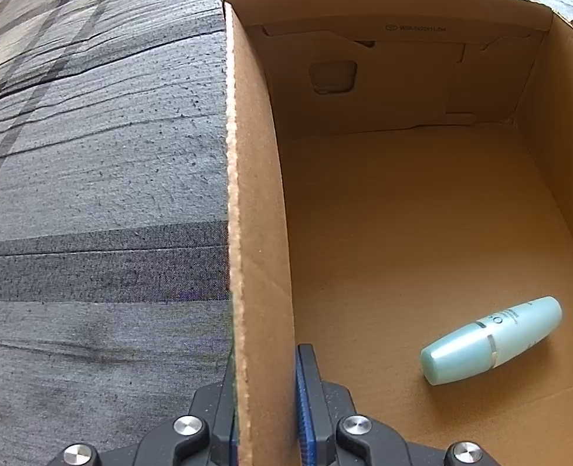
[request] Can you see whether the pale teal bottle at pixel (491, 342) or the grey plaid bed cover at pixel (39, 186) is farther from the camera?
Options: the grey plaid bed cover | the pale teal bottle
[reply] the grey plaid bed cover
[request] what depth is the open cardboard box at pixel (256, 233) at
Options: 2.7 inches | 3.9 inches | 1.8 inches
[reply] 3.9 inches
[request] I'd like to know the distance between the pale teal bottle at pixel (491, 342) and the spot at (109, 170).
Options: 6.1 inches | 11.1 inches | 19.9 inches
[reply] 11.1 inches
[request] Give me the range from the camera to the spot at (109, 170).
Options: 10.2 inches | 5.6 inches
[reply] 10.2 inches
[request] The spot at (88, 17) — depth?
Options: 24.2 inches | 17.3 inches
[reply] 17.3 inches
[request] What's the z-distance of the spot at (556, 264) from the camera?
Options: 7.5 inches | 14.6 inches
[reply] 7.5 inches
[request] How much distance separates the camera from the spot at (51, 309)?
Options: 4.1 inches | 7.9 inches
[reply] 7.9 inches
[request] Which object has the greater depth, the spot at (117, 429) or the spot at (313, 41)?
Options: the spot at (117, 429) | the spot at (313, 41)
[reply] the spot at (313, 41)
